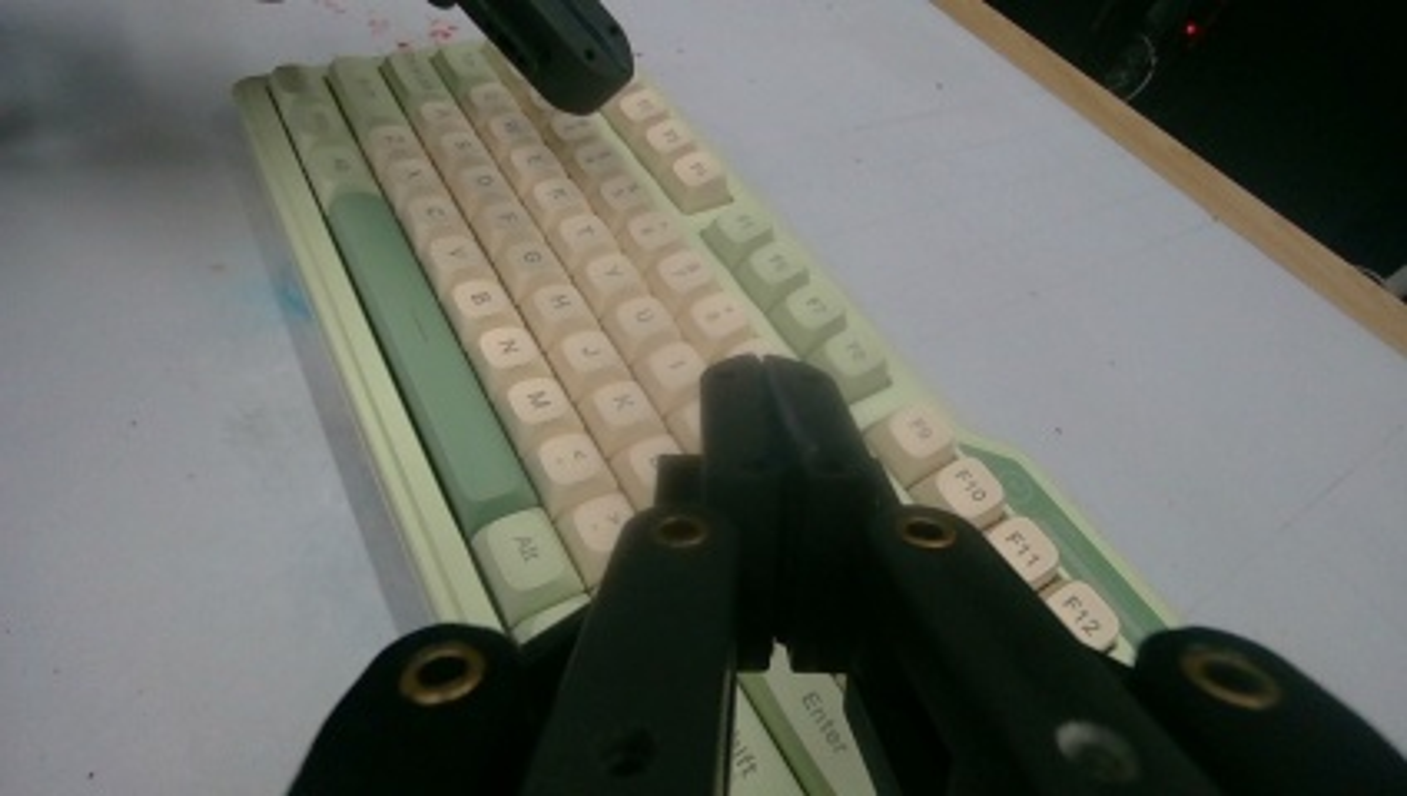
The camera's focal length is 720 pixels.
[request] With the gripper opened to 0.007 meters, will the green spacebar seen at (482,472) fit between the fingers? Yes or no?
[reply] no
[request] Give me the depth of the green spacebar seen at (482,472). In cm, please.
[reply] approximately 16.7 centimeters
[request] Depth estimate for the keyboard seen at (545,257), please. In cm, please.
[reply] approximately 21.1 centimeters
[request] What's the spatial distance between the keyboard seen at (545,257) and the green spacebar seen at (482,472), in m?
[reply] approximately 0.073 meters
